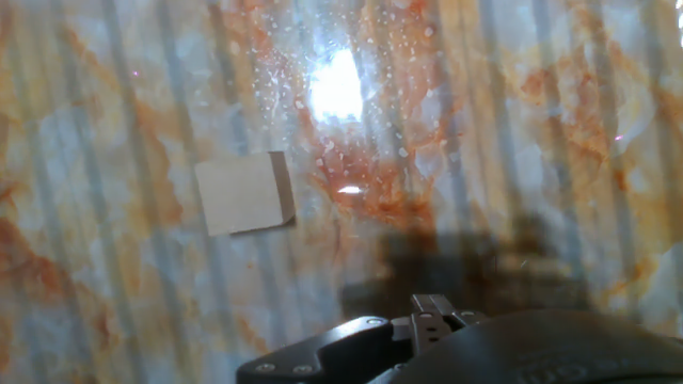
Input: Where along the depth axis is the point at (124,94), counting from the camera? [m] Round it.
Output: 0.42 metres
Input: How far is the point at (401,188) to the point at (295,61)? [m] Round it.
Output: 0.14 metres
Input: Let me know the depth of the point at (273,265). [m] Round it.
Output: 0.43 metres
Input: please estimate depth for the point at (397,254)
[m] Round it.
Output: 0.43 metres
Input: What's the straight distance from the point at (155,209) over to the point at (397,254)? [m] Round it.
Output: 0.22 metres
Input: is the point at (295,61) closer than 1 metre to the camera
Return a boolean.
Output: true
Input: Estimate how far from the lens the point at (155,209) is. [m] Round it.
Output: 0.43 metres
